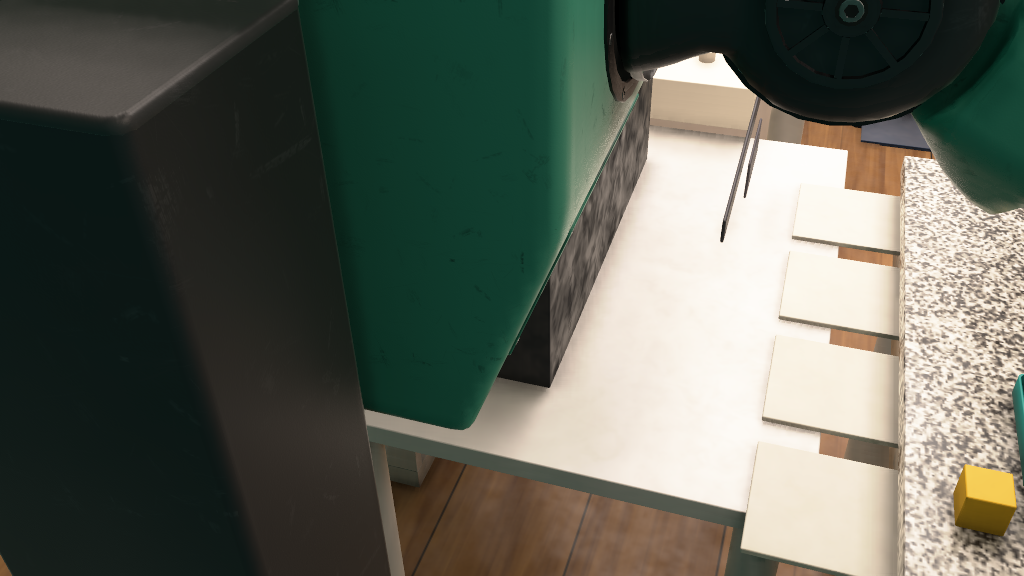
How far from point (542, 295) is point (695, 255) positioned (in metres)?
0.394

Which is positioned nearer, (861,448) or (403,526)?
(861,448)

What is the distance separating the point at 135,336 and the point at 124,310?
0.034 ft

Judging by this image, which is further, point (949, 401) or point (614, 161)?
point (614, 161)

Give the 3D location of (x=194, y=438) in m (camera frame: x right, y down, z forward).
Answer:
(-0.107, 0.051, 0.318)

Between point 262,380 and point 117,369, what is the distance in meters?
0.050

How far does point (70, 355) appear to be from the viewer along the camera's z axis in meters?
0.312

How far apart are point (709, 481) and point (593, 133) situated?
2.496 ft

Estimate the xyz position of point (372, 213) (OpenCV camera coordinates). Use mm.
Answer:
(-57, -31, 387)

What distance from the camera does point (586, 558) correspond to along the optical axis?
184.4 cm

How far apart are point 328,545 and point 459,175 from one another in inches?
7.07

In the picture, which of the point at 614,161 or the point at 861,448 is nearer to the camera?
the point at 614,161

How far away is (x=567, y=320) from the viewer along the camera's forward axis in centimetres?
122.1

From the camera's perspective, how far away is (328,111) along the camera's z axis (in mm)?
363

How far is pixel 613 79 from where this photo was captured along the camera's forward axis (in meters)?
0.397

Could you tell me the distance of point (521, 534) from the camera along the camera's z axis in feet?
6.211

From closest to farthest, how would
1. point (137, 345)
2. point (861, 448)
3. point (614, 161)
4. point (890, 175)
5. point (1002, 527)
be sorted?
1. point (137, 345)
2. point (1002, 527)
3. point (614, 161)
4. point (861, 448)
5. point (890, 175)

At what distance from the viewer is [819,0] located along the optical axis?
343mm

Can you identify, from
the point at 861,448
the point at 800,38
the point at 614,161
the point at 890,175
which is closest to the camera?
the point at 800,38

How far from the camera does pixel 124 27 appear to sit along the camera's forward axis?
0.292 meters

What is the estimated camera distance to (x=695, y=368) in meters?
1.214

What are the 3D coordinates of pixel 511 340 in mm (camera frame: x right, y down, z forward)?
(0, 23, 408)

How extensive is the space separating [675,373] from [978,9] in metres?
0.899
